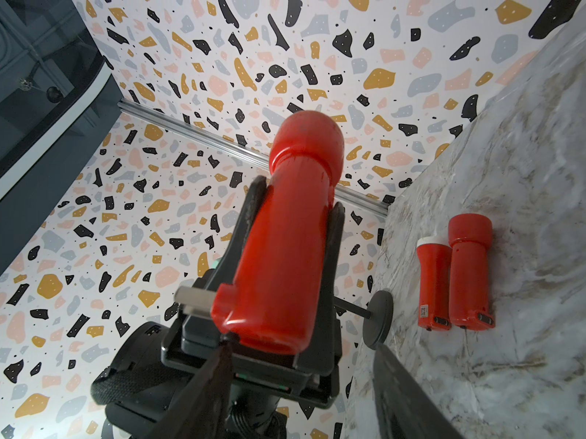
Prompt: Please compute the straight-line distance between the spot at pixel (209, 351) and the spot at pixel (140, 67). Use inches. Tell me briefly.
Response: The distance is about 33.0 in.

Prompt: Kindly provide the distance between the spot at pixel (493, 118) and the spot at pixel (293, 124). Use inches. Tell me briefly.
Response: ~15.7 in

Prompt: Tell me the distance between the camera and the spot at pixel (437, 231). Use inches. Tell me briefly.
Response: 16.6 in, roughly.

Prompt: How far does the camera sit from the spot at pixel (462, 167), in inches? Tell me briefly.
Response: 16.2 in from the camera.

